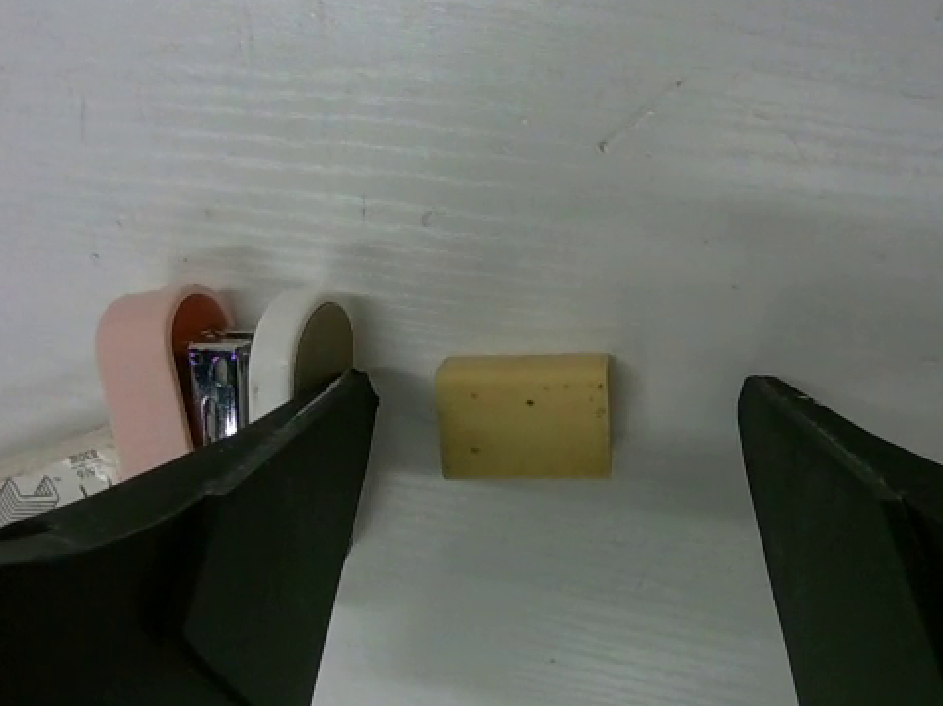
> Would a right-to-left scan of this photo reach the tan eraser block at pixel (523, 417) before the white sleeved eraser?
yes
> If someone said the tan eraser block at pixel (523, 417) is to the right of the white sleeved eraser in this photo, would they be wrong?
no
